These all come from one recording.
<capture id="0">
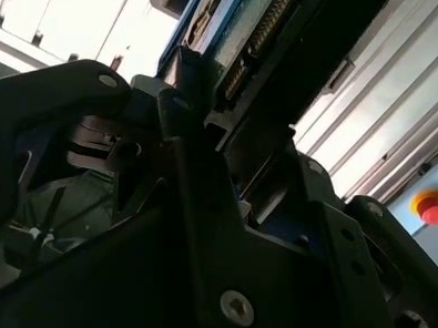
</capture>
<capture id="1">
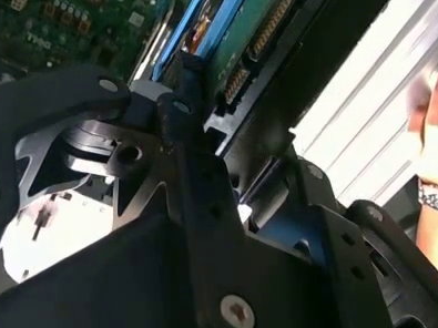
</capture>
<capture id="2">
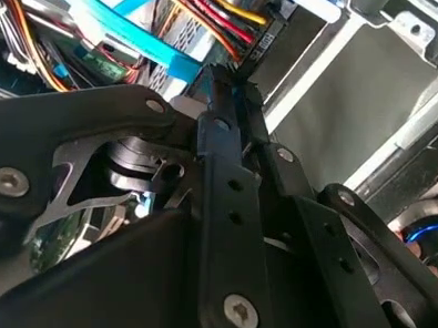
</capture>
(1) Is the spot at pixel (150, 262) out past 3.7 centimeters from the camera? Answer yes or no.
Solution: yes
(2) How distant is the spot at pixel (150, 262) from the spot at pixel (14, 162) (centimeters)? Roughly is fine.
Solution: approximately 3 centimeters
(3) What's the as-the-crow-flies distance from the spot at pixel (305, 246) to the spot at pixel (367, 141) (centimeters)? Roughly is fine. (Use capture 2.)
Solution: approximately 14 centimeters
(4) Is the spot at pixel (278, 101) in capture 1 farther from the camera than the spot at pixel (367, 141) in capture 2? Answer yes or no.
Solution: no
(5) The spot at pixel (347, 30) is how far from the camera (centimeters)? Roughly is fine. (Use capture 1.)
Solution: approximately 11 centimeters
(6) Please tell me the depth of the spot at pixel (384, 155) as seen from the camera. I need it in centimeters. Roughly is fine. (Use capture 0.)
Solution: approximately 53 centimeters
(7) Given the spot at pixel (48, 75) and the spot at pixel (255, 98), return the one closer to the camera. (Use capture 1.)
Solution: the spot at pixel (48, 75)
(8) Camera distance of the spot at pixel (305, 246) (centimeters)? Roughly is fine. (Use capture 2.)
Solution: approximately 9 centimeters
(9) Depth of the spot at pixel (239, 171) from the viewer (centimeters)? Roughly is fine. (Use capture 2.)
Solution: approximately 10 centimeters
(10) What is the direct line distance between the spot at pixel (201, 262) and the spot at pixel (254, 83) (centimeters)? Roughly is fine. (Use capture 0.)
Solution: approximately 6 centimeters
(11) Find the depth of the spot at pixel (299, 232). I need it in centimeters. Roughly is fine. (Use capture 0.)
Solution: approximately 11 centimeters
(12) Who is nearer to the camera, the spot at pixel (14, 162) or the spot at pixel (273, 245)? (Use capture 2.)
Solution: the spot at pixel (14, 162)
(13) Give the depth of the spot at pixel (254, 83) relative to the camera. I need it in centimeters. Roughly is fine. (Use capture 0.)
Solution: approximately 12 centimeters
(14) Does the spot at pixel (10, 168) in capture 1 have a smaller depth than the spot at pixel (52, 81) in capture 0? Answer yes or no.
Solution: yes
